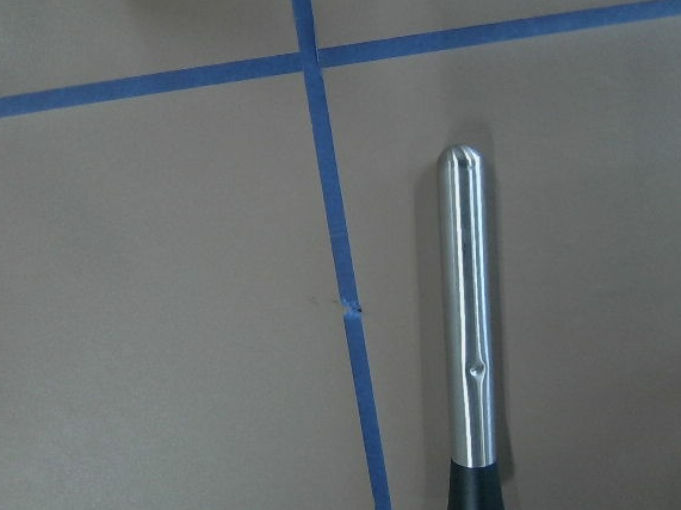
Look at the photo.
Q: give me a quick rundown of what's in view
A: A shiny silver metal rod with a black section at its lower end lies on a plain greyish surface. Blue lines cross the surface, one running roughly top to bottom and another across near the top. Nothing else stands out.
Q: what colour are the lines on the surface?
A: Blue
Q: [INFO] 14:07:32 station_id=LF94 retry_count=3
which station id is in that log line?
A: The station id is LF94.
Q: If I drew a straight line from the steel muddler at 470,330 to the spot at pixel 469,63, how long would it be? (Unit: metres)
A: 0.143 m
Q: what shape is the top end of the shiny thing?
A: It's rounded off, like a smooth dome.
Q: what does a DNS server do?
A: It translates domain names into IP addresses so computers can find each other.
